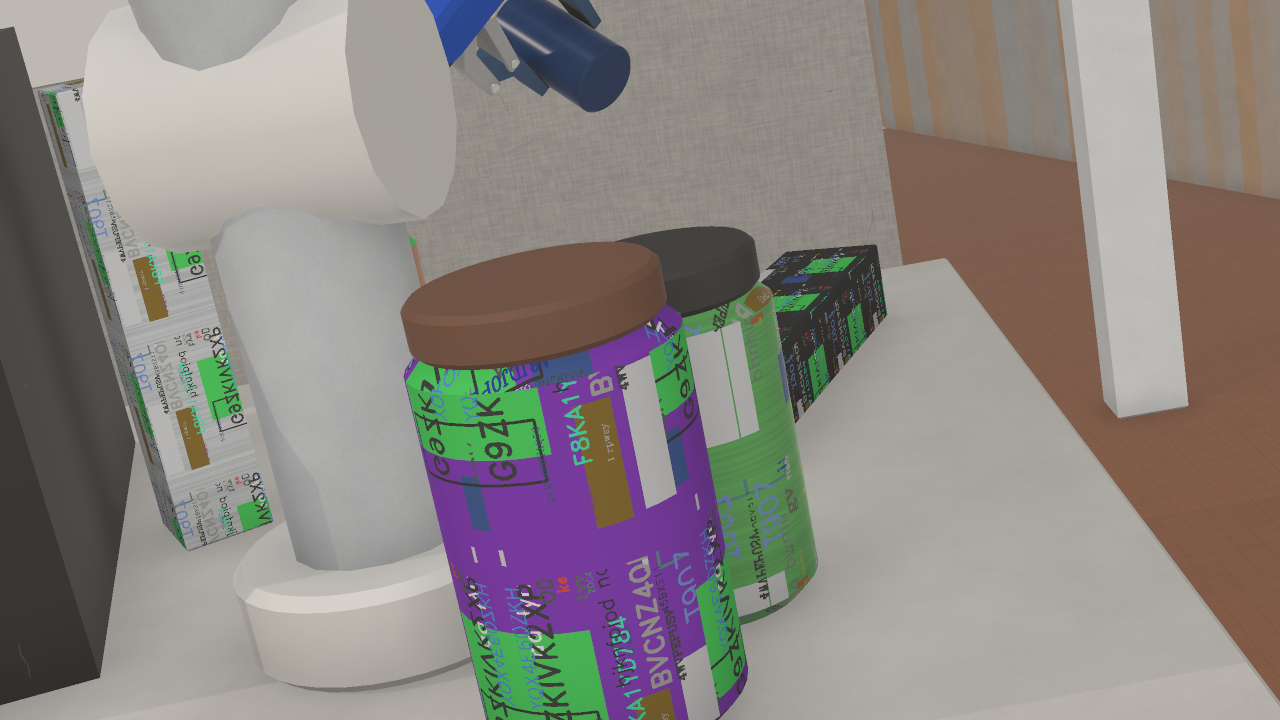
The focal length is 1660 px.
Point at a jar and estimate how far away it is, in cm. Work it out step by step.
Position in the image: (574, 487)
Endpoints: (438, 519), (710, 468)
Span in pixels = √((710 - 438)² + (519 - 468)²) = 277 px
Real span ≈ 7.7 cm
Depth = focal length × real span / span in pixels = 1660 × 7.7 / 277 = 46.1 cm
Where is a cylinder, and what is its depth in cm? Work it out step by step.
Position in the image: (566, 52)
Endpoints: (542, 78), (579, 21)
Span in pixels = √((579 - 542)² + (78 - 21)²) = 68 px
Real span ≈ 3.3 cm
Depth = focal length × real span / span in pixels = 1660 × 3.3 / 68 = 80.6 cm
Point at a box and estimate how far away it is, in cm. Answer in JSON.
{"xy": [163, 352], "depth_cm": 68.1}
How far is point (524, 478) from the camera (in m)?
0.437
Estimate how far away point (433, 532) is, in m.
0.556
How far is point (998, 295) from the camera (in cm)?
325.5
